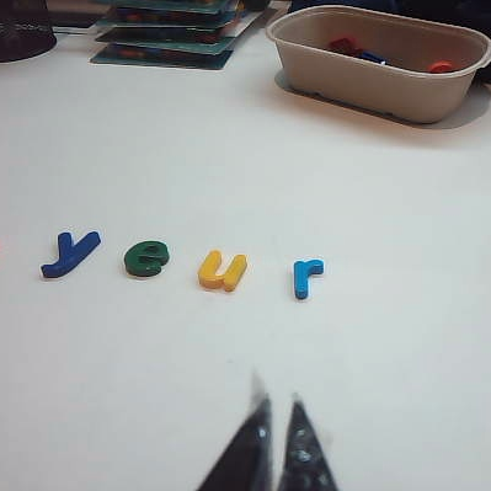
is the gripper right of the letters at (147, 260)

Yes

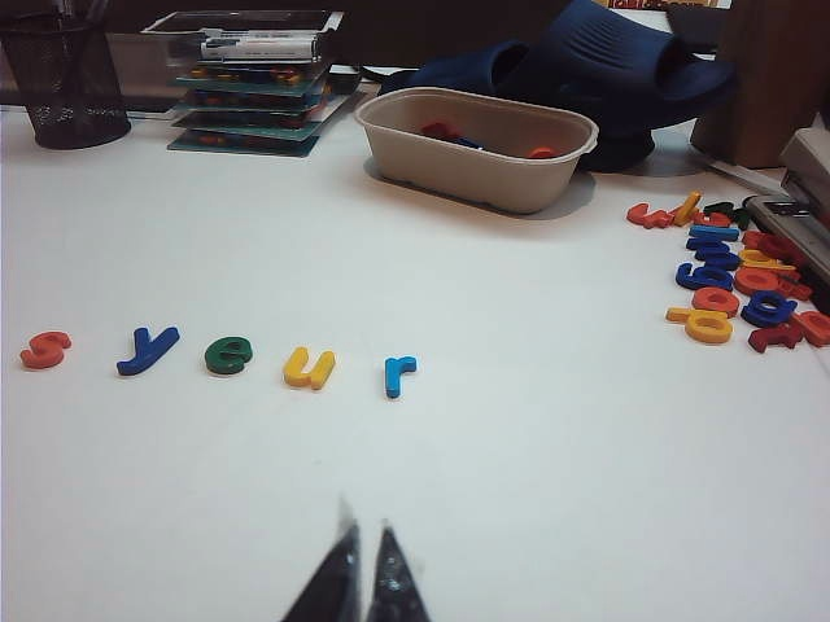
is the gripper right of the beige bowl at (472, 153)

No

